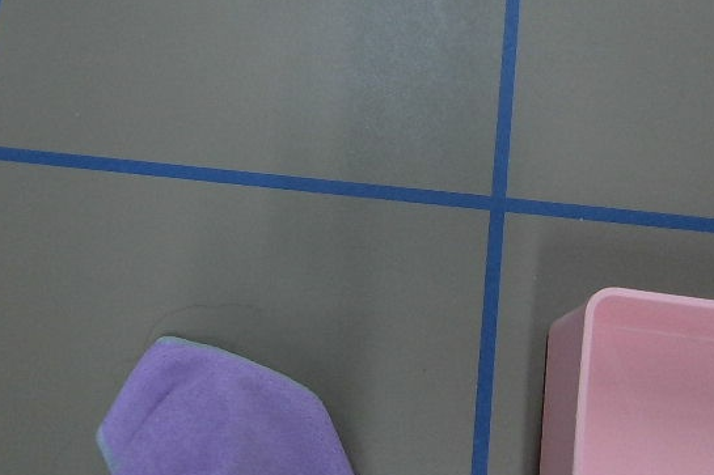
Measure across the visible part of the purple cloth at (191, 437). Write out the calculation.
Real size ≈ 15.4 cm
Edge pixels: (98, 437), (337, 437)
Size in the image = 337 − 98 = 239 px
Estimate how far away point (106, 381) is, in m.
0.406
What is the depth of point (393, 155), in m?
0.427
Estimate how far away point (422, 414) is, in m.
0.390
